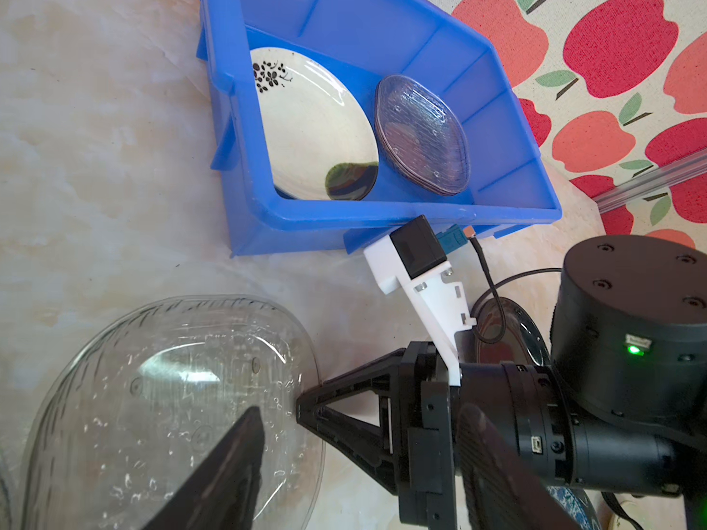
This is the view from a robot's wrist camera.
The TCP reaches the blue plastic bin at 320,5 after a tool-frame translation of 0.036 m left, 0.134 m up and 0.307 m forward.
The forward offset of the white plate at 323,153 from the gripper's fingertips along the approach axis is 0.247 m.
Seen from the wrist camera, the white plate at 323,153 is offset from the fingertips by 0.034 m left.
